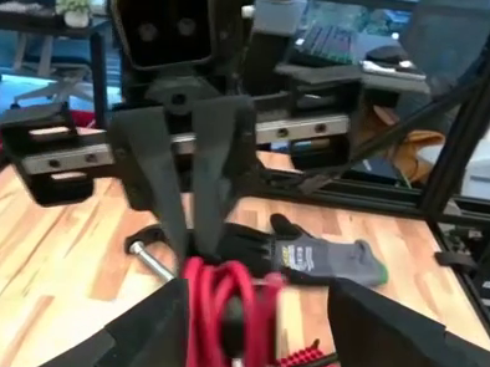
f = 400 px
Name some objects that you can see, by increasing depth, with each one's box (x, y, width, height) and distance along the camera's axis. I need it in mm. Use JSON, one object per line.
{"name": "black and gray glove", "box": [126, 214, 262, 73], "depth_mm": 540}
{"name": "office chair", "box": [11, 34, 82, 74], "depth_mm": 2730}

